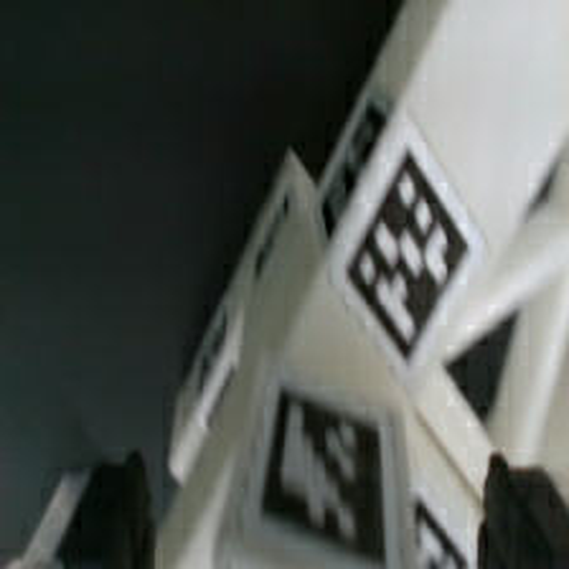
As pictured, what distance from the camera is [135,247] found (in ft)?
0.617

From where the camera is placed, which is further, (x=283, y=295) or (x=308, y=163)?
(x=308, y=163)

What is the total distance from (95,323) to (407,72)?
166 mm

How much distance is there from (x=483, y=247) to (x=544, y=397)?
0.038 meters

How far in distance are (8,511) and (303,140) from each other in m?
0.192

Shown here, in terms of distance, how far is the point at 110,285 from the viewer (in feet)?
0.627

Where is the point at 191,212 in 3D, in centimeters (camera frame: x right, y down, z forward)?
(-4.5, -1.8, 18.6)

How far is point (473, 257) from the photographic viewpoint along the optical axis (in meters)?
0.087

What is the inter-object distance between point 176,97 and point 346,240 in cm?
11.7

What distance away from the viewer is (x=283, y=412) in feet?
0.243

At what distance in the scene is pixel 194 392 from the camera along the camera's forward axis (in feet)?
0.607

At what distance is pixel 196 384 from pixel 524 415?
132mm

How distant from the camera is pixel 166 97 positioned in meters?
0.176

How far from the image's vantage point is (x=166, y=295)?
0.193 meters

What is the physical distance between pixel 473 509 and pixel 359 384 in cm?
4.0

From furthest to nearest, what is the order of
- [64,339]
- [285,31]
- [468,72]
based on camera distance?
[64,339]
[285,31]
[468,72]

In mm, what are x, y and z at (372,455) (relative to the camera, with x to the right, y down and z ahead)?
(15, 18, 72)

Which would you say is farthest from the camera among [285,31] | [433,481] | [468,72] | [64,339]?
[64,339]

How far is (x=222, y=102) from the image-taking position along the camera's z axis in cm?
17.7

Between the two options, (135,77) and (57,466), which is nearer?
(135,77)

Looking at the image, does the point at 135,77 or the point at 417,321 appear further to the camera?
the point at 135,77

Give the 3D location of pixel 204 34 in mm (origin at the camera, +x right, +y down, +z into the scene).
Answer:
(-36, -59, 172)

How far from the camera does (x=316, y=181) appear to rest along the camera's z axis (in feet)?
0.602
